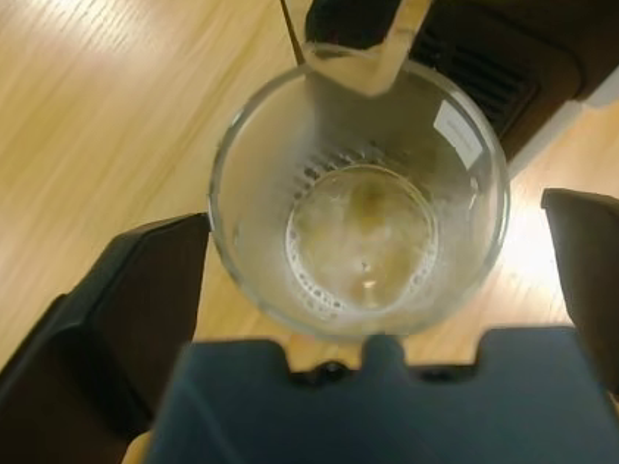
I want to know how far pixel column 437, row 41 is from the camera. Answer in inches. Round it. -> about 4 in
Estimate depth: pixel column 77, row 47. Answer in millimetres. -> about 249 mm
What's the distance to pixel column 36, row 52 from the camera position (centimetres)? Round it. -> about 25 cm
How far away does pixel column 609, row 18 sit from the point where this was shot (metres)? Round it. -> about 0.07 m
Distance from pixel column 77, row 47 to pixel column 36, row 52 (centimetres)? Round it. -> about 2 cm
